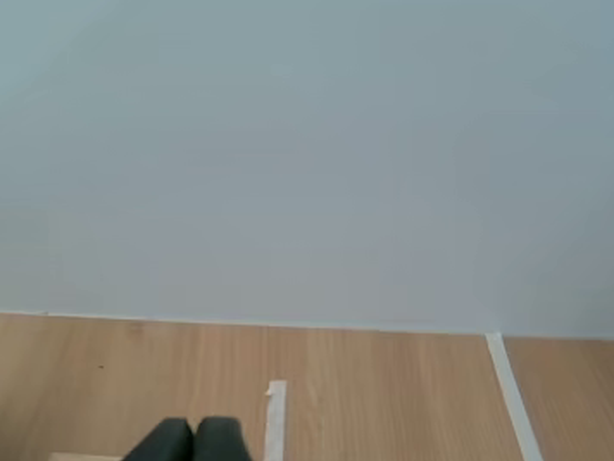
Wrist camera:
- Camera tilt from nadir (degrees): 57
